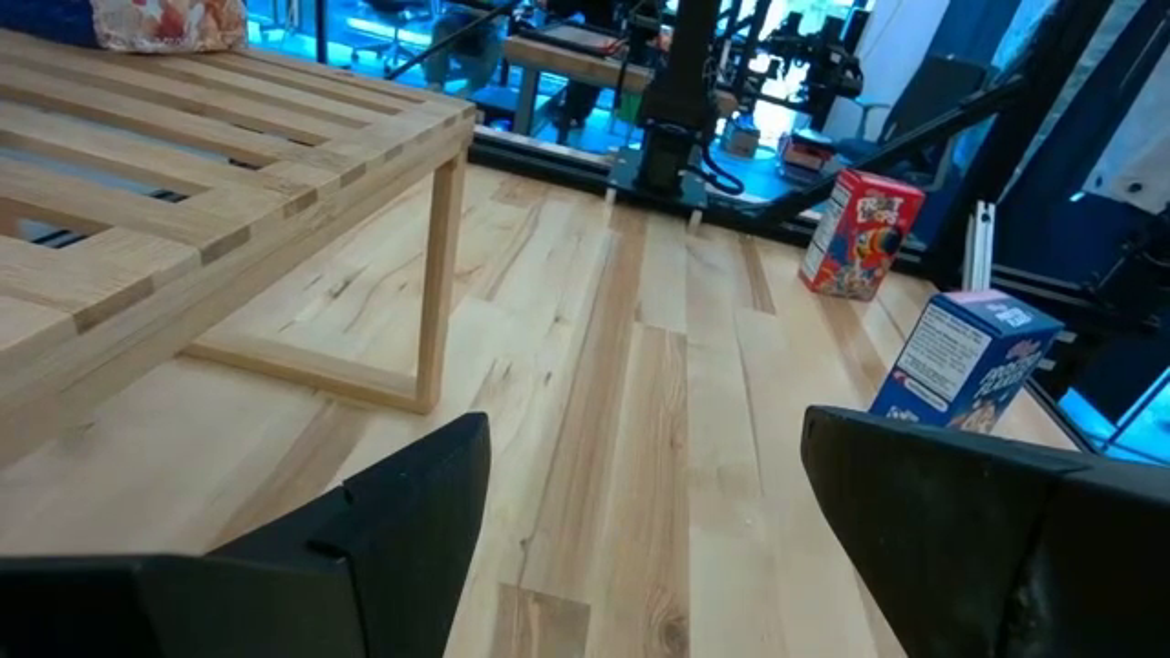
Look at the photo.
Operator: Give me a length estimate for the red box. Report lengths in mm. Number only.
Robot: 131
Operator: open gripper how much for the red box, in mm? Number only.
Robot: 83
